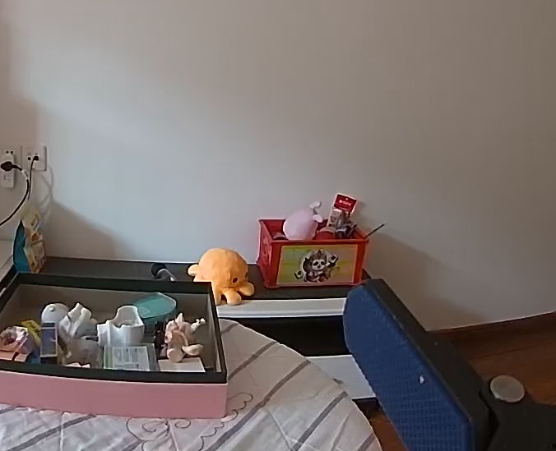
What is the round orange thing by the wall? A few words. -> An octopus plush toy
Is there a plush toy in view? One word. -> Yes
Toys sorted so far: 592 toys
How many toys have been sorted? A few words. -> 592 toys
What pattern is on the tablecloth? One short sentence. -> It has grey stripes and swirly line designs on a pale background.
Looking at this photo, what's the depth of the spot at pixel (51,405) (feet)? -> 1.6
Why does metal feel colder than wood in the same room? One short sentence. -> Metal conducts heat away from your skin faster than wood does.
